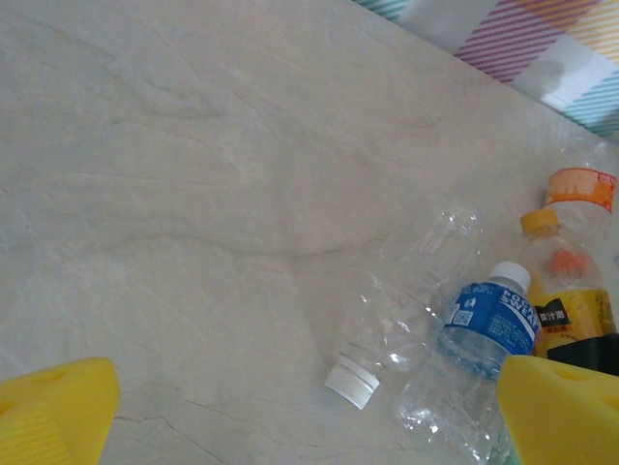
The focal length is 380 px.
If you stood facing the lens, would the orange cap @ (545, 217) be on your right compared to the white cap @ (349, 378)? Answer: No.
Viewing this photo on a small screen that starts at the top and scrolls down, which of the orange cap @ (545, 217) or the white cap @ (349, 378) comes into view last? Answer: The white cap.
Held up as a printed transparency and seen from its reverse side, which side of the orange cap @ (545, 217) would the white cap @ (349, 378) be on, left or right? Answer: Right.
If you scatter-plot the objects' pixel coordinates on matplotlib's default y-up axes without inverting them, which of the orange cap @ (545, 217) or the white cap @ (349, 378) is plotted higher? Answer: The white cap.
